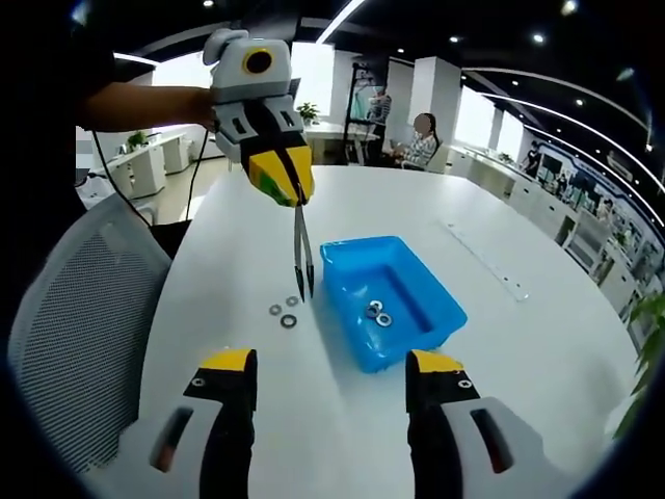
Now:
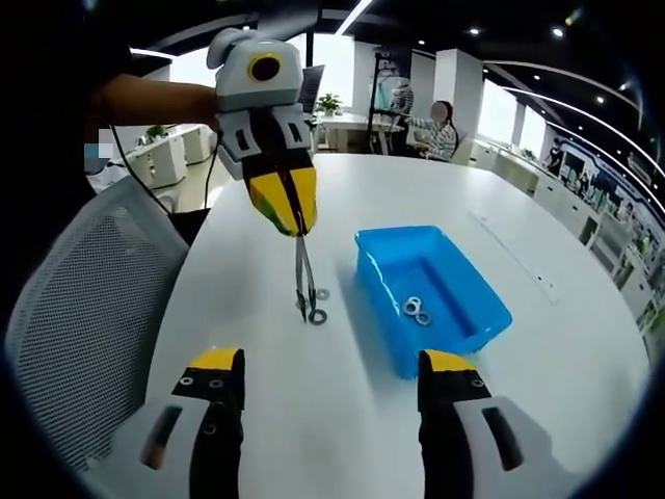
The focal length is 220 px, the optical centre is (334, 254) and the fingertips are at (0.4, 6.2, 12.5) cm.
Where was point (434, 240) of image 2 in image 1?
[395, 249]
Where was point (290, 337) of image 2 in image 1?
[266, 340]
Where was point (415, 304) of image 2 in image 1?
[376, 307]
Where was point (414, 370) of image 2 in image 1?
[373, 365]
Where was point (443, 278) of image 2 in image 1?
[403, 283]
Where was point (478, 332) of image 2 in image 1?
[434, 329]
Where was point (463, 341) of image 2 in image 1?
[421, 338]
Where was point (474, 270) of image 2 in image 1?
[431, 276]
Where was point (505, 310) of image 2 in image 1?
[460, 309]
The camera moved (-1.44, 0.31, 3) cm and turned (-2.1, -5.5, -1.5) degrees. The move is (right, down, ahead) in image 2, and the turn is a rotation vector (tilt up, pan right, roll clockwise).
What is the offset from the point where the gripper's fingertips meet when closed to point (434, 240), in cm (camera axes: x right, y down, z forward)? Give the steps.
Match in image 1: (395, 249)
Lens distortion: too large to triangulate
Depth by eye: about 27.7 cm
Right of the camera: about 13.7 cm
Down from the camera: about -1.8 cm
From the fingertips = (right, down, depth) - fingertips = (13.7, -1.8, 27.7) - (0.4, 6.2, 12.5) = (13.3, -8.0, 15.2) cm
If I closed now, would that point be between the fingertips? no
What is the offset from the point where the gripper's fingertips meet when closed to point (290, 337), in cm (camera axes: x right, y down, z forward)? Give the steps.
Match in image 1: (266, 340)
Lens distortion: too large to triangulate
Depth by eye: about 20.2 cm
Right of the camera: about -4.3 cm
Down from the camera: about 8.2 cm
From the fingertips = (right, down, depth) - fingertips = (-4.3, 8.2, 20.2) - (0.4, 6.2, 12.5) = (-4.7, 2.0, 7.7) cm
If I closed now, would that point be between the fingertips? no
